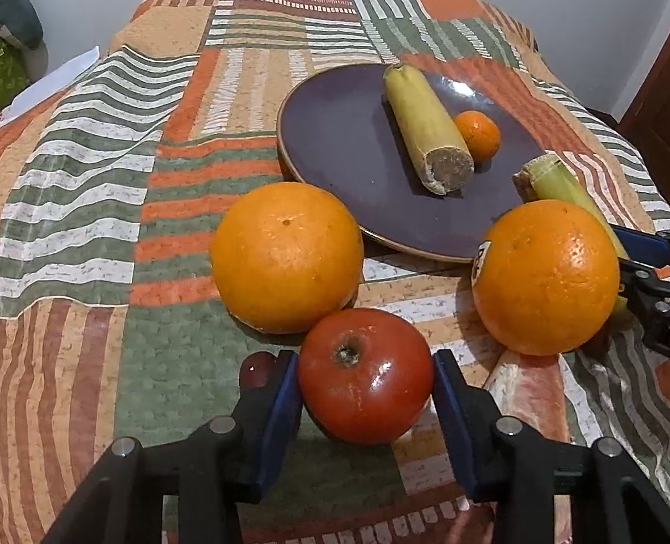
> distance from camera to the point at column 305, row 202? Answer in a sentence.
The distance from the camera to the point at column 305, row 202 is 13.3 centimeters.
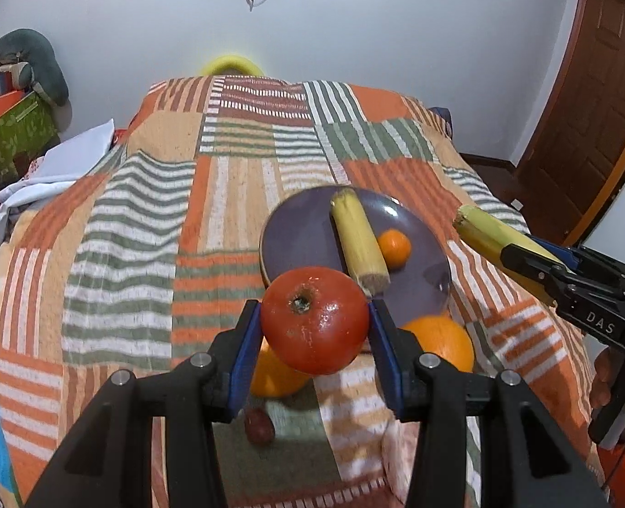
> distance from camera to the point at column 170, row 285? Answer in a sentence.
The distance from the camera to the point at column 170, row 285 is 22.6 centimeters.
